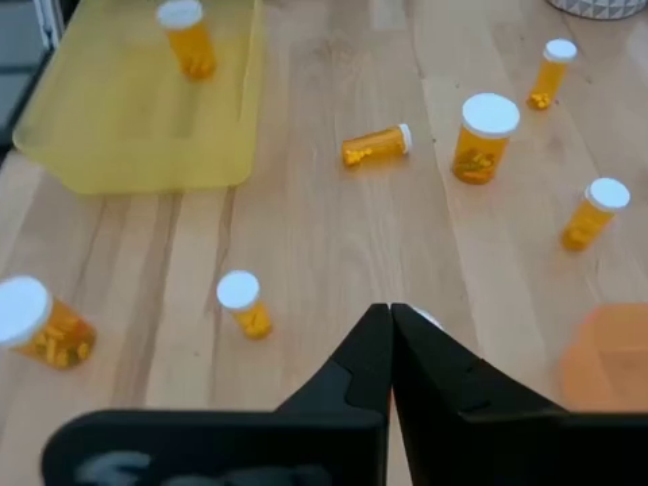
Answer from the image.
What is the distance between the camera and the surface at (46, 339)? Roughly is fine. -> 29 centimeters
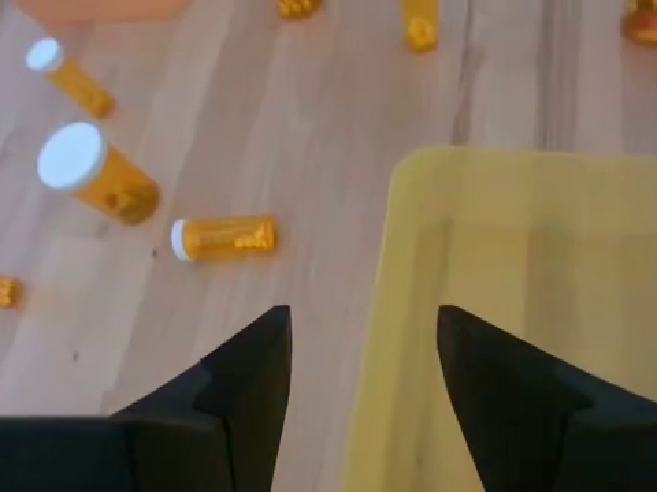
What is the distance between the camera and the surface at (326, 332)? Roughly is fine. -> 26 centimeters
